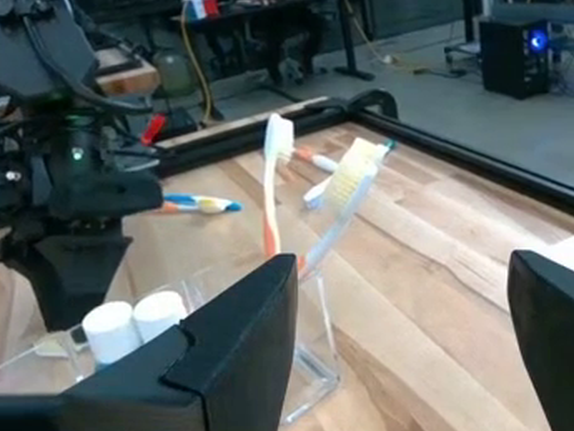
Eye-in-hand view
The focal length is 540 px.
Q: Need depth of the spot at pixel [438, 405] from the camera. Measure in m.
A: 0.29 meters
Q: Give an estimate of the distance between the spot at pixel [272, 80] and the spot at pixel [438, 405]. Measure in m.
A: 4.79 meters
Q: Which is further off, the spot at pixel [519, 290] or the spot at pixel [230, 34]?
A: The spot at pixel [230, 34]
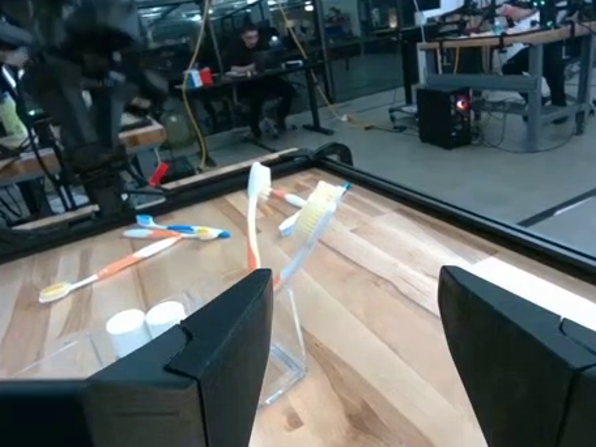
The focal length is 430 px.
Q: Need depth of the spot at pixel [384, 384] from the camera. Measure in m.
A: 0.30 meters
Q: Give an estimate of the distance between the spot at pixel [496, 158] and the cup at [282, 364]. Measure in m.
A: 3.23 meters
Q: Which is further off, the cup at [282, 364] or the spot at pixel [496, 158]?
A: The spot at pixel [496, 158]
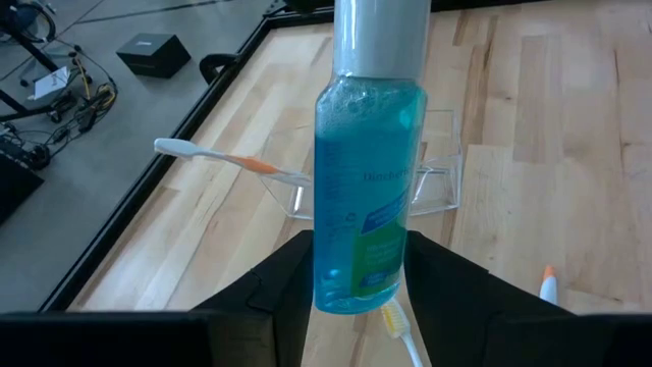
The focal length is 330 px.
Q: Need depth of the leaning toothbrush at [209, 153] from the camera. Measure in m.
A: 0.28 meters
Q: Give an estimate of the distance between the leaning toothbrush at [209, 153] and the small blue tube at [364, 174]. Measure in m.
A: 0.23 meters
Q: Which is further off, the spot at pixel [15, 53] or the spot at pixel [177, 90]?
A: The spot at pixel [15, 53]
